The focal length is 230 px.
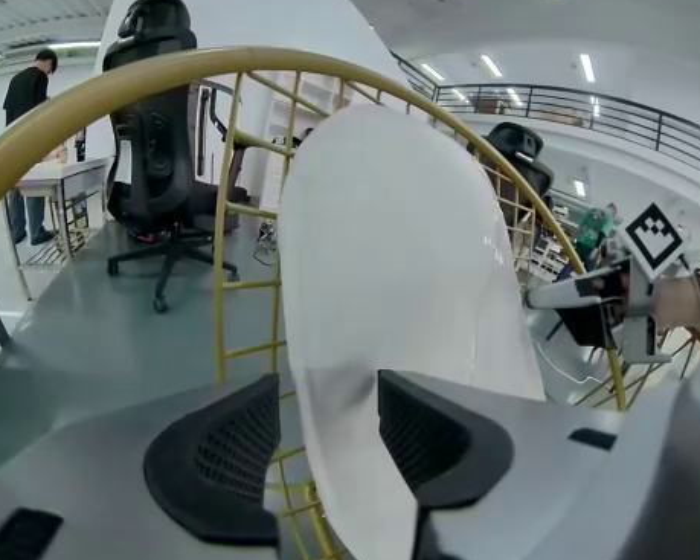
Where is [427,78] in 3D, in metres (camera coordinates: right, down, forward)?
(2.027, -4.862, 4.304)

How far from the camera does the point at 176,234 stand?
2.843 feet

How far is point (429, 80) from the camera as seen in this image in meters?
4.348

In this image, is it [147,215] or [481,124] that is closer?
[147,215]

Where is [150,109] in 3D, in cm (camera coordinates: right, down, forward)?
(-65.0, -56.1, 46.5)

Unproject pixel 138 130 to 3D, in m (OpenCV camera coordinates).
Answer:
(-0.722, -0.510, 0.494)

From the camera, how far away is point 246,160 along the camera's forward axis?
2182 mm

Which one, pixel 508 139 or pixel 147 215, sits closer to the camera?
pixel 147 215

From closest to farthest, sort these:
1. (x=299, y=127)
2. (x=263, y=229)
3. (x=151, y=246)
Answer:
(x=151, y=246), (x=263, y=229), (x=299, y=127)

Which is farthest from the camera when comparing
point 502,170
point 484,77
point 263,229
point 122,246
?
point 484,77

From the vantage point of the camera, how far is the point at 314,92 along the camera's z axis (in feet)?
6.858

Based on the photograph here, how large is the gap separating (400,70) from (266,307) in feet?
12.053

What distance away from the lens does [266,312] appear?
94.5cm

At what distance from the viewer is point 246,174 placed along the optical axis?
226.1 cm

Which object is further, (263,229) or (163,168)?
(263,229)

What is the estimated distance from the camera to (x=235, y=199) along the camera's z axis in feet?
3.064

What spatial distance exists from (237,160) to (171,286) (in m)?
0.634

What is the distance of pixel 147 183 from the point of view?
571 millimetres

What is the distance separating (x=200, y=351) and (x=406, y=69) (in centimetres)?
634.8

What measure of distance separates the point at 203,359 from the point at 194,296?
14.04 inches

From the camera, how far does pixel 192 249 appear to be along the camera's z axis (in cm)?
94.0

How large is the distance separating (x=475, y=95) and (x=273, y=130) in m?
5.043

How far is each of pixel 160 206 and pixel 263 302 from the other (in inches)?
22.71
